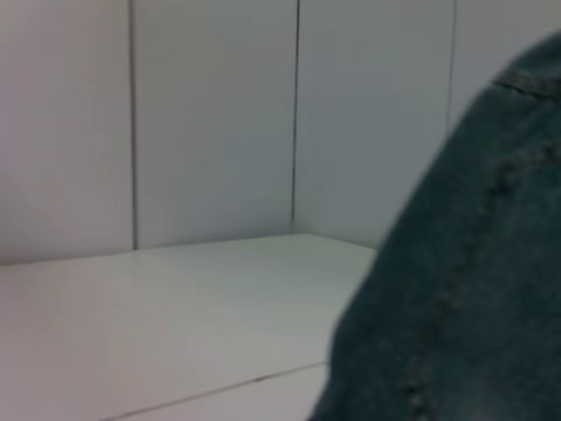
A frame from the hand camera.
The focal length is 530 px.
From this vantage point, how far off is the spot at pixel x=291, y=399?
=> It's about 41 cm away.
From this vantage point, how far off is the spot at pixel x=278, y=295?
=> It's about 70 cm away.
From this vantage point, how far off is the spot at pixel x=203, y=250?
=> It's about 98 cm away.
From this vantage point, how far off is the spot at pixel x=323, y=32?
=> It's about 112 cm away.
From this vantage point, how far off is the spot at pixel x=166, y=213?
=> It's about 101 cm away.
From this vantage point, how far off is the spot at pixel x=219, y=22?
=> It's about 102 cm away.
